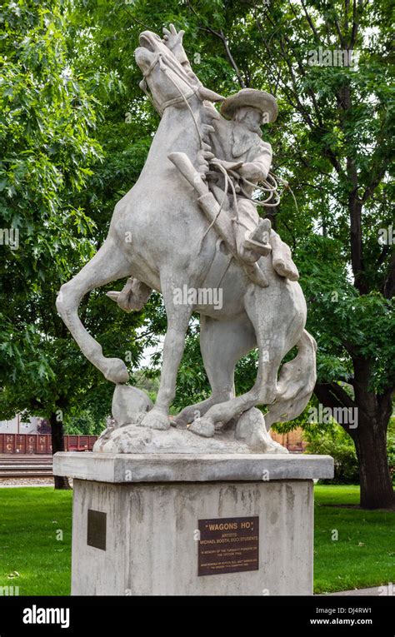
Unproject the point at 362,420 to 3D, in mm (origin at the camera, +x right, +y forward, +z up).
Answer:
(3558, 15570, -2216)

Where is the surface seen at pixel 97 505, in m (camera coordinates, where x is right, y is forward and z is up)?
(-0.68, 4.93, -1.28)

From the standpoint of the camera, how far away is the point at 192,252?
5.31 metres

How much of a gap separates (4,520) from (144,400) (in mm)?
10987

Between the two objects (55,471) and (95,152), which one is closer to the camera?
(55,471)

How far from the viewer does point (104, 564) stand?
15.7ft

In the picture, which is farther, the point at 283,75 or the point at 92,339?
the point at 283,75

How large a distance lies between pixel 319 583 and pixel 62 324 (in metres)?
10.5

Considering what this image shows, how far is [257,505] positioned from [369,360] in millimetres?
9012

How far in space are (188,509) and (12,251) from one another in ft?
19.0

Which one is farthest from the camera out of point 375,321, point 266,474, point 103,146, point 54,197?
point 103,146

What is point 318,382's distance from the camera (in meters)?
13.7

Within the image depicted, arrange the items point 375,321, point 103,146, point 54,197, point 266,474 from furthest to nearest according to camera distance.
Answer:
1. point 103,146
2. point 375,321
3. point 54,197
4. point 266,474

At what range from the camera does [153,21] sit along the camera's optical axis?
13688 millimetres

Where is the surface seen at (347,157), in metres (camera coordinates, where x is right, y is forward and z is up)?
(2.96, 14.18, 3.17)

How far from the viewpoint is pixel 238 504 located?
197 inches

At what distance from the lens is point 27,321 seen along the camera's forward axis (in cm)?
1667

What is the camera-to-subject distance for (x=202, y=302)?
17.9ft

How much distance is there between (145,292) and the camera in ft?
19.5

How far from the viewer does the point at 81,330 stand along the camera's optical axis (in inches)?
215

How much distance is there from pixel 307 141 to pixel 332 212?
1655 millimetres

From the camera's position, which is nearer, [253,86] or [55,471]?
[55,471]

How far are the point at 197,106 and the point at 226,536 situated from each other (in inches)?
129
